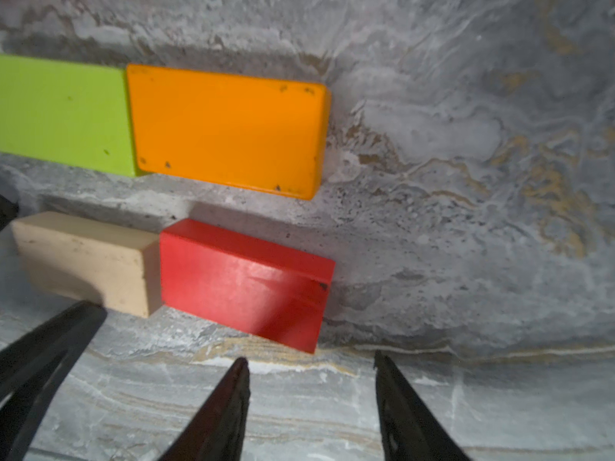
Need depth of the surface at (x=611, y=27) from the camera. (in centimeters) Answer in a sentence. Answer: The range from the camera to the surface at (x=611, y=27) is 5.9 centimeters.
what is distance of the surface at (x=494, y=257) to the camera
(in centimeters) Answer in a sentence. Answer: Looking through the camera, the surface at (x=494, y=257) is about 8.1 centimeters away.
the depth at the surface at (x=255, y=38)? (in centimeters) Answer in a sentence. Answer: The photo places the surface at (x=255, y=38) at a depth of 7.7 centimeters.
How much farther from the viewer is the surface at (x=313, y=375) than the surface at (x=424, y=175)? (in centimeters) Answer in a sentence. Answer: The depth of the surface at (x=313, y=375) exceeds that of the surface at (x=424, y=175) by 3.5 centimeters.
